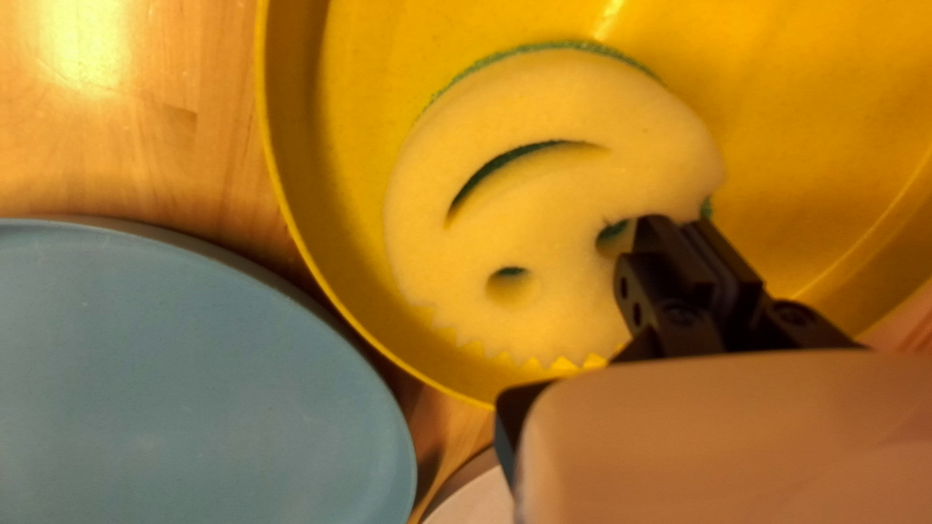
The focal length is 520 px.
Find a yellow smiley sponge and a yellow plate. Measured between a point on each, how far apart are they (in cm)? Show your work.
Yellow smiley sponge: pixel (555, 148), depth ≈ 14.6 cm
Yellow plate: pixel (801, 75), depth ≈ 17.4 cm
Difference in the image plane ≈ 9.4 cm
Depth difference = 17.4 - 14.6 = 2.8 cm
Straight-line distance = sqrt(difference in the image plane^2 + depth difference^2) = sqrt(9.4^2 + 2.8^2) = 9.8 cm
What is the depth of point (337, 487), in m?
0.27
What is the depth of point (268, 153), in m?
0.15
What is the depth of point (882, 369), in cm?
7.6
